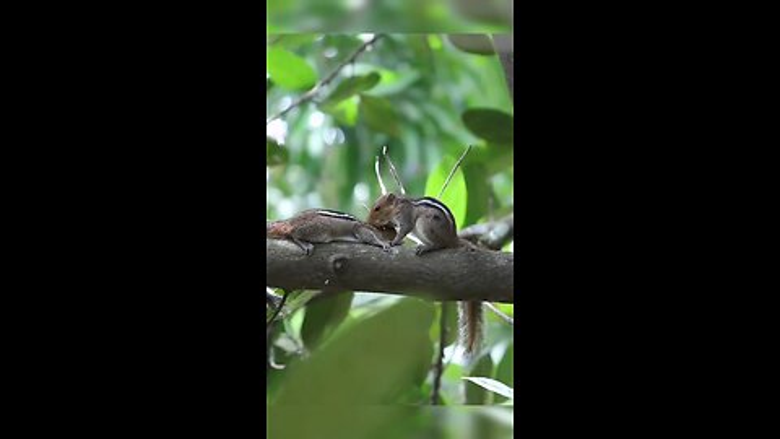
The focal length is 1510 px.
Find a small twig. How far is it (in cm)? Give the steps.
Location: (324, 82)
Endpoints: (265, 124), (381, 34)
Apparent span = √((381 - 265)² + (124 - 34)²) = 147 px
Physical span ≈ 17.1 cm
Distance from the camera = focal length · physical span / apparent span = 1510 · 17.1 / 147 = 175.7 cm
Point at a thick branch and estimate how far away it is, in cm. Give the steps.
Location: (392, 272)
Endpoints: (265, 262), (512, 278)
Apparent span = √((512 - 265)² + (278 - 262)²) = 248 px
Physical span ≈ 25.6 cm
Distance from the camera = focal length · physical span / apparent span = 1510 · 25.6 / 248 = 155.9 cm
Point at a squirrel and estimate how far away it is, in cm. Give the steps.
Location: (433, 239)
Endpoints: (394, 194), (481, 340)
Apparent span = √((481 - 394)² + (340 - 194)²) = 170 px
Physical span ≈ 18.7 cm
Distance from the camera = focal length · physical span / apparent span = 1510 · 18.7 / 170 = 166.1 cm
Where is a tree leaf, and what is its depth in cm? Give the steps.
Location: (366, 360)
Endpoints: (275, 404), (433, 317)
Apparent span = √((433 - 275)² + (404 - 317)²) = 180 px
Physical span ≈ 16.6 cm
Distance from the camera = focal length · physical span / apparent span = 1510 · 16.6 / 180 = 139.3 cm
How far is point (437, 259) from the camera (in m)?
1.59
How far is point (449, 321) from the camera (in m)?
1.67
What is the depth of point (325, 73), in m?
1.80
